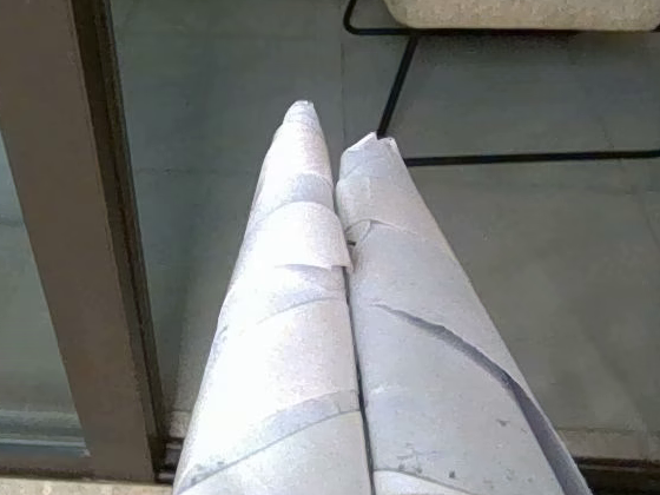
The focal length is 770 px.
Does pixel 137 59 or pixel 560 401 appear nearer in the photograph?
pixel 560 401

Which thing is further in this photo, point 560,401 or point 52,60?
point 560,401

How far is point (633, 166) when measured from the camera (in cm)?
167.4

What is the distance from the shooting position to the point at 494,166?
1652 millimetres

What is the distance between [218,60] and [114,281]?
122.7cm

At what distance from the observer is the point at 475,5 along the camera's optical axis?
1393 millimetres

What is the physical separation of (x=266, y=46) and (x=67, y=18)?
1.41 meters

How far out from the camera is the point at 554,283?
1437 mm

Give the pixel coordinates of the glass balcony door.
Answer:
[31, 120]

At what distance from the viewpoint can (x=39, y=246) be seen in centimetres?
74.6

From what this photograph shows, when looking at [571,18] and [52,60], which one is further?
[571,18]

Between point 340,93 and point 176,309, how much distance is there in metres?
0.72

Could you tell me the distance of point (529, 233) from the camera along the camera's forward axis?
152.1 cm

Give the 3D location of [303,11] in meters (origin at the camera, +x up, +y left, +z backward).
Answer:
(0.637, 0.076, -2.059)

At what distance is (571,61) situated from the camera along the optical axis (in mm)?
1935

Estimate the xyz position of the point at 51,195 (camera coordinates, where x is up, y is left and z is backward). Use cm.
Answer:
(4.9, 26.3, -70.1)

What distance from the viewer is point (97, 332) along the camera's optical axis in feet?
2.74

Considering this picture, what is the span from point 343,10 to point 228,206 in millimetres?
815
